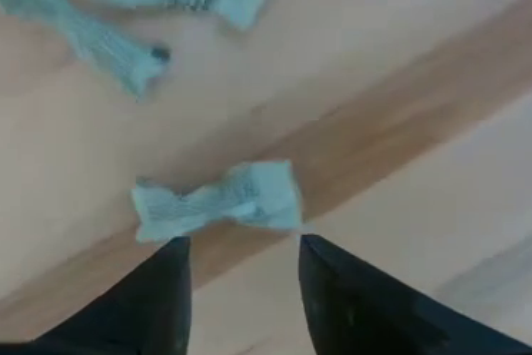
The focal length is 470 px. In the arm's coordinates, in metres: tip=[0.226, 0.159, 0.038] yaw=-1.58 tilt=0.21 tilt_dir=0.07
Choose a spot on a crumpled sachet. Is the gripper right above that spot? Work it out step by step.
Crumpled sachet: at (219, 201)
Where the gripper would land: (242, 219)
Gap right in the picture ≈ -0.007 m
Gap up in the picture ≈ 0.006 m
Picture right, in the arm's axes = (cos(yaw), sin(yaw)) = (cos(-1.58), sin(-1.58)) = (-0.009, -1.000)
Picture up, in the arm's axes = (-sin(yaw), cos(yaw)) = (1.000, -0.009)
Move = gap right · picture right + gap up · picture up = -0.007 · (-0.009, -1.000) + 0.006 · (1.000, -0.009) = (0.006, 0.007) m
Target = tip + move = (0.226, 0.159) + (0.006, 0.007) = (0.232, 0.166) m
Length of the move = √(0.006² + 0.007²) = 0.009 m
Lined up (within 0.02 m)? 0.009 < 0.02, so yes
